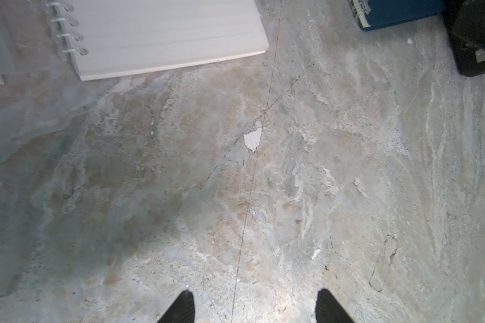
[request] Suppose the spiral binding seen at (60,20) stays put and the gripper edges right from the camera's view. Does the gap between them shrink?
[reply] No
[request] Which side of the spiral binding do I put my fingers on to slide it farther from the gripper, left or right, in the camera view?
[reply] Right
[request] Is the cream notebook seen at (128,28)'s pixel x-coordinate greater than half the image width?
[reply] No
